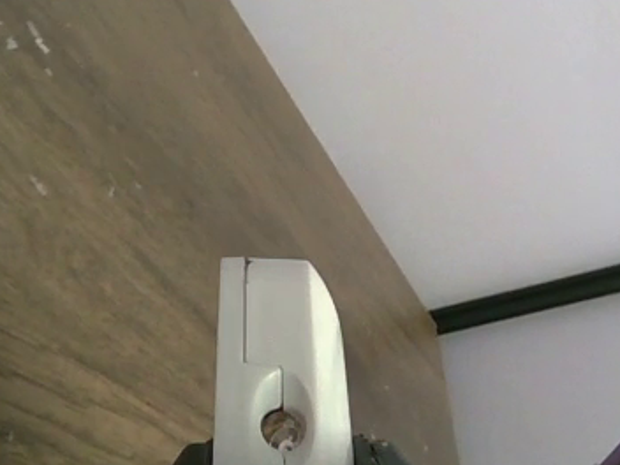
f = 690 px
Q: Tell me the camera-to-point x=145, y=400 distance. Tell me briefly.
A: Close to 28.8 centimetres.
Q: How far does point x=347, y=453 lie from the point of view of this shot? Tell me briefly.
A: About 8.8 centimetres.
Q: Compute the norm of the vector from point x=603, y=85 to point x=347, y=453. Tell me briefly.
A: I get 68.9 centimetres.
